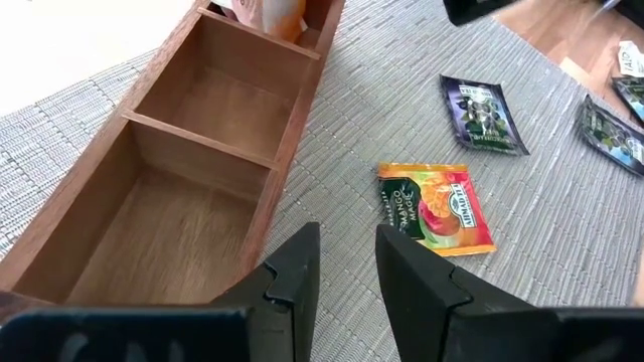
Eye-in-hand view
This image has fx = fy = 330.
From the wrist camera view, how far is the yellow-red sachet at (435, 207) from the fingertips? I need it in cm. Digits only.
12.0
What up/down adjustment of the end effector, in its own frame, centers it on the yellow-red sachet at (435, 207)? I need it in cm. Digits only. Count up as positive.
-3.1
